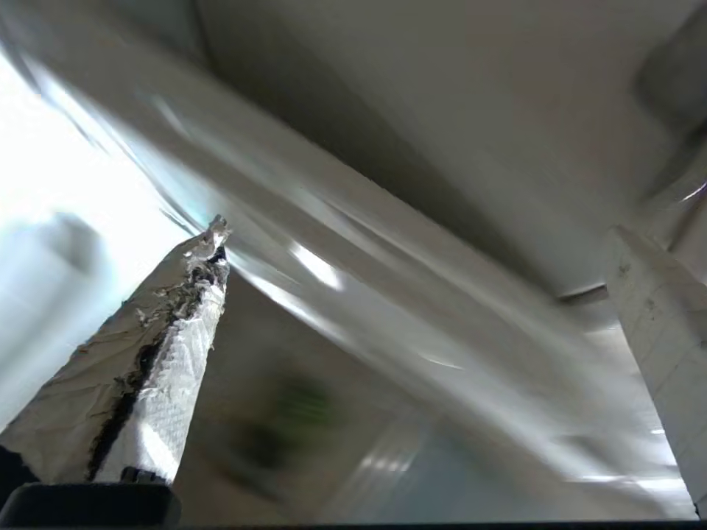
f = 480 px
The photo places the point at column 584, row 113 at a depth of 0.198 meters.
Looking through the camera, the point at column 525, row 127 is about 0.203 meters away.
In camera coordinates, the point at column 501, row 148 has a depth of 0.207 meters.
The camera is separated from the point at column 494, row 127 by 0.206 meters.
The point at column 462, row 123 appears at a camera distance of 0.210 meters.
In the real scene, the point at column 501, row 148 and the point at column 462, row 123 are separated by 0.020 meters, point to point.
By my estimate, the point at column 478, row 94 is 0.205 meters from the camera.
